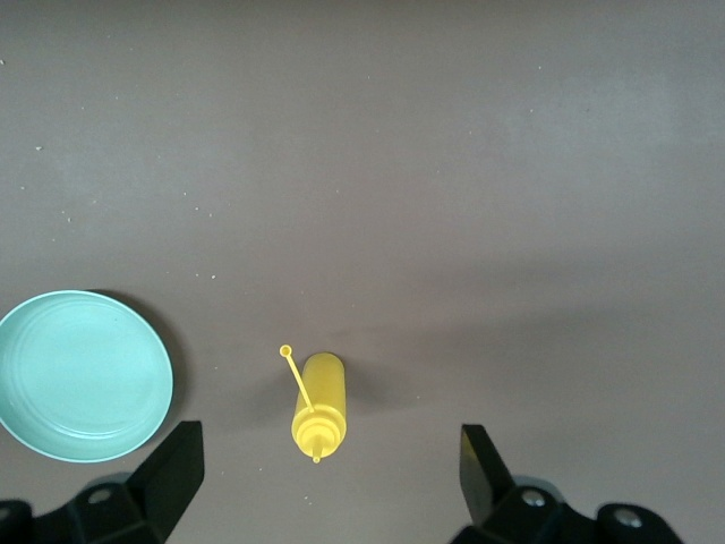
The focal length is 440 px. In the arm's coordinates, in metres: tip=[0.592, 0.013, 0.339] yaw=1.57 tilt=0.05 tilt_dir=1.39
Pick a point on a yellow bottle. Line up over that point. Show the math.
Yellow bottle: pixel (318, 422)
Spot straight below the gripper: (338, 289)
Offset right in the picture: about -0.018 m
Offset up in the picture: about -0.091 m
Picture right, in the arm's axes = (cos(yaw), sin(yaw)) = (cos(1.57), sin(1.57)) = (0.001, 1.000)
Picture up, in the arm's axes = (-sin(yaw), cos(yaw)) = (-1.000, 0.001)
Move = offset right * picture right + offset up * picture up = -0.018 * (0.001, 1.000) + (-0.091) * (-1.000, 0.001) = (0.091, -0.018) m
Target = tip + move = (0.592, 0.013) + (0.091, -0.018) = (0.683, -0.005) m
Distance to move = sqrt(0.091^2 + (-0.018)^2) = 0.093 m
Lined up already (within 0.02 m)? 0.093 >= 0.02, so no
